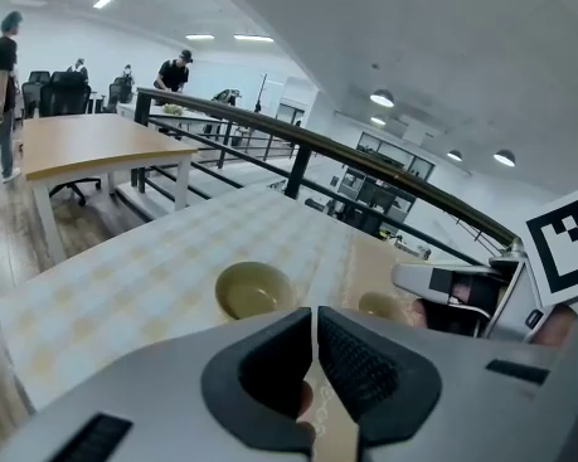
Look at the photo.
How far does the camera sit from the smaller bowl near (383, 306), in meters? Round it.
Approximately 0.34 meters.
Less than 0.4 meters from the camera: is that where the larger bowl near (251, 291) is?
Yes.
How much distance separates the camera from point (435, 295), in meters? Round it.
Approximately 0.13 meters.
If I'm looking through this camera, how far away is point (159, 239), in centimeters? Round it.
Approximately 35 centimeters.
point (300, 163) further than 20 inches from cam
Yes.
